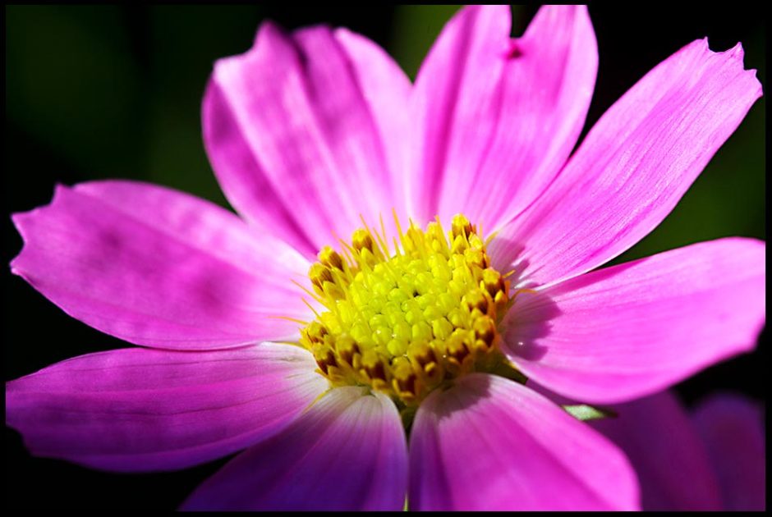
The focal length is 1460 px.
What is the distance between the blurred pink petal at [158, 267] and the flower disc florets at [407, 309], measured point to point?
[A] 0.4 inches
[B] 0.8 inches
B
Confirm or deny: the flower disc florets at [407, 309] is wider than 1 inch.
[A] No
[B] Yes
A
